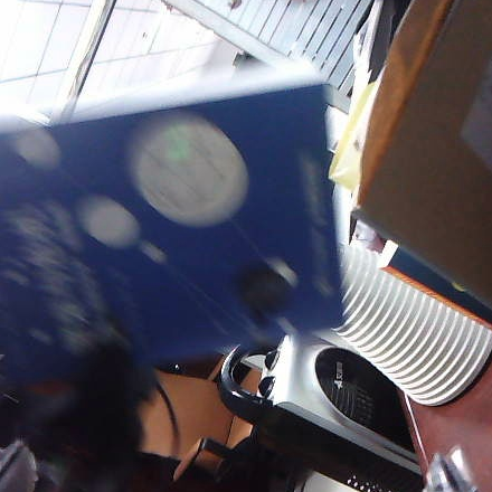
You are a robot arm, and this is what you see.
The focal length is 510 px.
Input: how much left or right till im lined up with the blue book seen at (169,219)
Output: 5.0 centimeters to the left
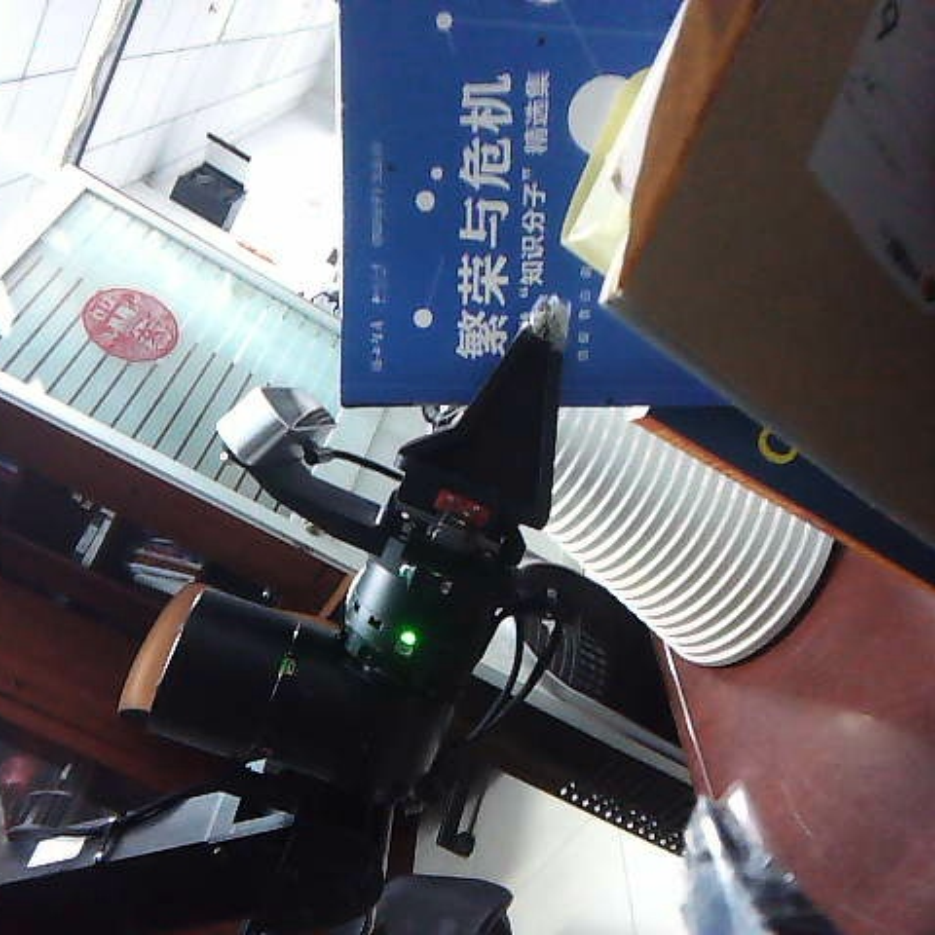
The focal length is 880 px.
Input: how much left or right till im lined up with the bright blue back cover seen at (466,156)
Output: 2.8 centimeters to the right
